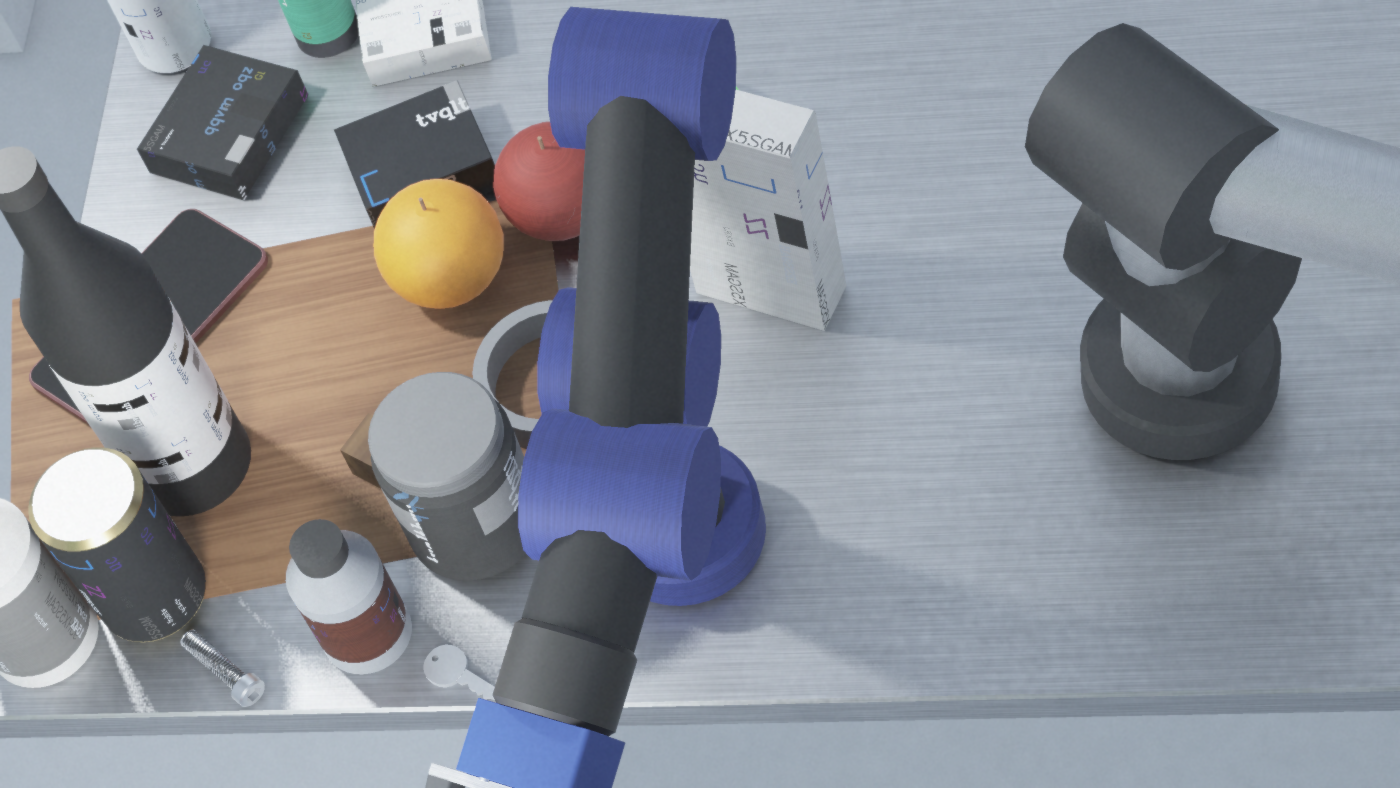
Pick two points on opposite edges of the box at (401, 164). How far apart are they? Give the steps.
True size ≈ 8.6 cm
Opposite edges: (355, 183), (480, 133)
Size in pixels = sqrt((480 - 355)^2 + (183 - 133)^2) = 135 px
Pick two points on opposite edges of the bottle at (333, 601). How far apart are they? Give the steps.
True size ≈ 5.3 cm
Opposite edges: (304, 619), (386, 570)
Size in pixels = sqrt((386 - 304)^2 + (619 - 570)^2) = 96 px
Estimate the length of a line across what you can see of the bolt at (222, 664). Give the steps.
True size ≈ 5.9 cm
Opposite edges: (189, 631), (257, 699)
Size in pixels = sqrt((257 - 189)^2 + (699 - 631)^2) = 96 px
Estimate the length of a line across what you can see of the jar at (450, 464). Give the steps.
True size ≈ 12.8 cm
Opposite edges: (408, 380), (503, 570)
Size in pixels = sqrt((503 - 408)^2 + (570 - 380)^2) = 212 px
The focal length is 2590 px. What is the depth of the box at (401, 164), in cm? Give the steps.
Distance from the camera = focal length * true size / size in pixels = 2590 * 8.6 / 135 = 165.0 cm
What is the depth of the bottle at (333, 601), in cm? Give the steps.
Distance from the camera = focal length * true size / size in pixels = 2590 * 5.3 / 96 = 143.0 cm
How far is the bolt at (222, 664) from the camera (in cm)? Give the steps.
Distance from the camera = focal length * true size / size in pixels = 2590 * 5.9 / 96 = 159.2 cm
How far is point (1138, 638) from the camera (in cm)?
143.1
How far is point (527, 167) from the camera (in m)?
1.582
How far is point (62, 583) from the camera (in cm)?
148.2
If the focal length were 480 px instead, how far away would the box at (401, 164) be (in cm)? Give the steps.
Distance from the camera = focal length * true size / size in pixels = 480 * 8.6 / 135 = 30.6 cm
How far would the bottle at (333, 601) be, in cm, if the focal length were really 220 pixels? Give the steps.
Distance from the camera = focal length * true size / size in pixels = 220 * 5.3 / 96 = 12.1 cm
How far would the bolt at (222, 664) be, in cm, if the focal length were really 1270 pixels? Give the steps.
Distance from the camera = focal length * true size / size in pixels = 1270 * 5.9 / 96 = 78.1 cm
